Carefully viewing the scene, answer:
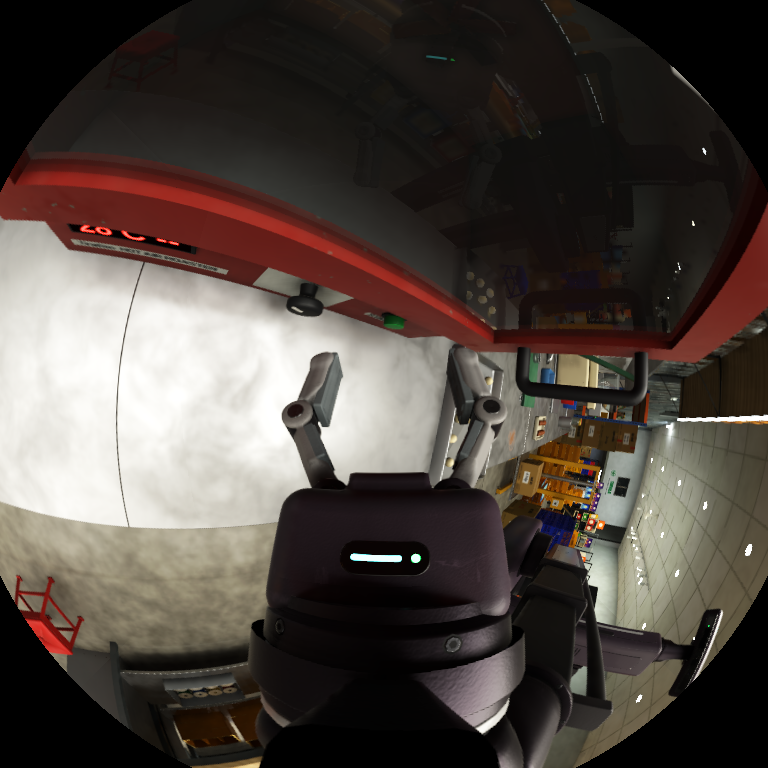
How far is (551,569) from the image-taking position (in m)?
0.276

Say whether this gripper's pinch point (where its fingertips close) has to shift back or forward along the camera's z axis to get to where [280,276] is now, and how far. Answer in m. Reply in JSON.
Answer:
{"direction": "forward", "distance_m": 0.067}

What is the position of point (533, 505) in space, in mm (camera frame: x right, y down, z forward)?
(2491, 2025, 3483)

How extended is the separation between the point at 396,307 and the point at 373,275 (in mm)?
52

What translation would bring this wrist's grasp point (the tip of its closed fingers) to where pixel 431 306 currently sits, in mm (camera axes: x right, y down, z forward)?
(27, -46, 47)

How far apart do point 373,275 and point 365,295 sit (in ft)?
0.110

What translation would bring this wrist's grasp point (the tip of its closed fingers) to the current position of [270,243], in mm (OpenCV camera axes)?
(-58, -59, -19)

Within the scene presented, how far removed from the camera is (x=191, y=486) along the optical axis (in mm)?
188

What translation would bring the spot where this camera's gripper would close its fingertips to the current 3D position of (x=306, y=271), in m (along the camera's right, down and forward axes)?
(-0.048, -0.057, 0.012)

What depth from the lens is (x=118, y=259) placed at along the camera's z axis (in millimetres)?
121

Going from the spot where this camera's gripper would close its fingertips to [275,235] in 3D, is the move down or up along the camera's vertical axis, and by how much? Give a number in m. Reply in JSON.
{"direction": "up", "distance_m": 0.059}

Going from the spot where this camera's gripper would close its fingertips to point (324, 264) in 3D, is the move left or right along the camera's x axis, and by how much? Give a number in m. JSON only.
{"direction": "left", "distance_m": 0.035}

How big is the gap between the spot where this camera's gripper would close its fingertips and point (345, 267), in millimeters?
60

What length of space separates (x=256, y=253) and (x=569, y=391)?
0.829 ft

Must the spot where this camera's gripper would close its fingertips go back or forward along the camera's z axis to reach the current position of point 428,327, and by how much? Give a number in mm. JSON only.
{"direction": "forward", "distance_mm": 102}

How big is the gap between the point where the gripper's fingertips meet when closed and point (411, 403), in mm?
275

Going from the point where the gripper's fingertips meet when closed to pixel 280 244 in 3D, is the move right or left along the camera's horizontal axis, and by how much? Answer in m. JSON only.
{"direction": "left", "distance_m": 0.053}

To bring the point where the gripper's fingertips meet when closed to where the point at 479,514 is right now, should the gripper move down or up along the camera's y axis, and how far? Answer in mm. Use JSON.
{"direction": "down", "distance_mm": 36}

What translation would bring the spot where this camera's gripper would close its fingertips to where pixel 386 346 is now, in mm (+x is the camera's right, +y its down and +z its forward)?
(-1, -44, 227)

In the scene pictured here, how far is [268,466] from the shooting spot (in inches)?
9.65
